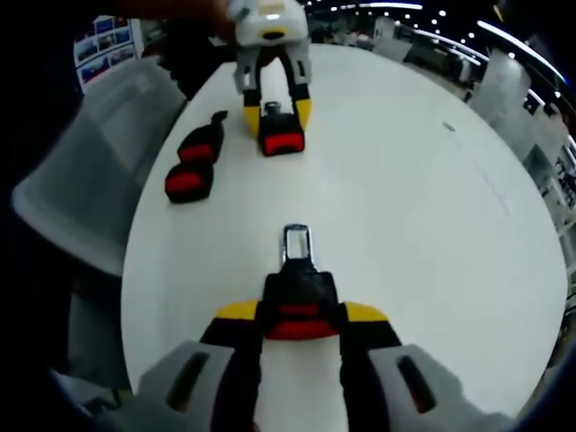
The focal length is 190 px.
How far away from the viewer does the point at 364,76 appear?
448 mm

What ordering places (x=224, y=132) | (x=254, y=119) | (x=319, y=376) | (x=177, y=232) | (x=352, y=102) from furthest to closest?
(x=352, y=102) > (x=224, y=132) > (x=254, y=119) > (x=177, y=232) > (x=319, y=376)

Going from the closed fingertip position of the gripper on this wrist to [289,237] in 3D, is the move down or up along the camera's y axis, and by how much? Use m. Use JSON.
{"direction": "up", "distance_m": 0.049}

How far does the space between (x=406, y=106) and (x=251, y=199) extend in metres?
0.422

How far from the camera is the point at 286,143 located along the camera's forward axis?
0.207 metres

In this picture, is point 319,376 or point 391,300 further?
point 391,300

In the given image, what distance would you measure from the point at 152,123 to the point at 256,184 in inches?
11.55

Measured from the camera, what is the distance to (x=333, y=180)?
197 millimetres

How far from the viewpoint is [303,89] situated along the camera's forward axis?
0.197m

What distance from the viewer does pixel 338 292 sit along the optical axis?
0.453 feet

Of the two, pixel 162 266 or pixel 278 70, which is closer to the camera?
pixel 162 266

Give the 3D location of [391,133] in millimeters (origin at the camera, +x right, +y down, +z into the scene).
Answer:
(158, -142, 254)

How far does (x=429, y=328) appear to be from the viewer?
4.50 inches

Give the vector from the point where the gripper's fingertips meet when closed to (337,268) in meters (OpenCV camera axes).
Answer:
(0.032, -0.024, 0.022)

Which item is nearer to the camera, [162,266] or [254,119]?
[162,266]

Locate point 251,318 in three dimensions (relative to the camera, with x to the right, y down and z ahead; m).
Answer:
(-0.021, 0.048, 0.084)

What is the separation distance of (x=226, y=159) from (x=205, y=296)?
0.162 metres

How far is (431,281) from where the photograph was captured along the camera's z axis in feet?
0.447

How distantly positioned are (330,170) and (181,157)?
0.179 m

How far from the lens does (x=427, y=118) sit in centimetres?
31.0

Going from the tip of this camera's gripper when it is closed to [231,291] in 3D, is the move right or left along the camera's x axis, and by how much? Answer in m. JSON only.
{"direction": "left", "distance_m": 0.053}

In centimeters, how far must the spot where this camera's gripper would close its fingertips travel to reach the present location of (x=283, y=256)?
4.6

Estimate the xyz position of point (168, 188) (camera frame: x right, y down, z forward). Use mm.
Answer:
(-130, -35, 166)

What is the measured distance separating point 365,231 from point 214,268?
0.137m

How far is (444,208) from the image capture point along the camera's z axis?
178 mm

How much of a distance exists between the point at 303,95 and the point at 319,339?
25.6cm

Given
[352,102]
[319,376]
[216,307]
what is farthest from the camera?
[352,102]
